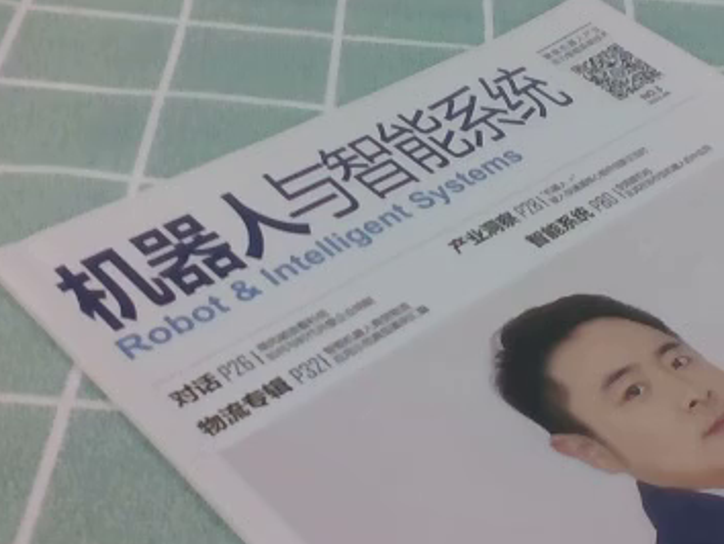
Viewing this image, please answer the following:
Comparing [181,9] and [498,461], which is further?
[181,9]

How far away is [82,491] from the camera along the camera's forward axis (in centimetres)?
25.4

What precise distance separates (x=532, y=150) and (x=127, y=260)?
4.64 inches

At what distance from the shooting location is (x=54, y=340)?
0.936ft

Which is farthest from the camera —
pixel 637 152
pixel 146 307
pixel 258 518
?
pixel 637 152

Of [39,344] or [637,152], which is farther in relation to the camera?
[637,152]

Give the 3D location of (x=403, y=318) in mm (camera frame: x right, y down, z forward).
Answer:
(10, 11, 296)

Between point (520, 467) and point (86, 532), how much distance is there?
0.089 m

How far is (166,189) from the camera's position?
1.077ft

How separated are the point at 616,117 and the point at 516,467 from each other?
14.0cm

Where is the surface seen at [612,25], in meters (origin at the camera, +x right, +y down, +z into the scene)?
(0.082, -0.081, 0.403)

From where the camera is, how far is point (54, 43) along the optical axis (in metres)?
0.377

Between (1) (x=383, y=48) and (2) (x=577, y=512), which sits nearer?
(2) (x=577, y=512)

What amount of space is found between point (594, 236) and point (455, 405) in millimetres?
73

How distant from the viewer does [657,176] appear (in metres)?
0.343

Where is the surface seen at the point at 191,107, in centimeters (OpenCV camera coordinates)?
(-4.8, -4.7, 35.6)

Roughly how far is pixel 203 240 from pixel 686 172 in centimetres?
13.6

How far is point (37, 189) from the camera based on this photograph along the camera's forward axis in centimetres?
32.6

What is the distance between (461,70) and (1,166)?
0.137 metres

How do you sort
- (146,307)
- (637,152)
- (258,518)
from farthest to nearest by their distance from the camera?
(637,152), (146,307), (258,518)

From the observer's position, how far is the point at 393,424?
0.271 metres

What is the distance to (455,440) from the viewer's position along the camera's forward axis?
0.268 m

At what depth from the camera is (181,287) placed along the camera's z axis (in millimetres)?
300
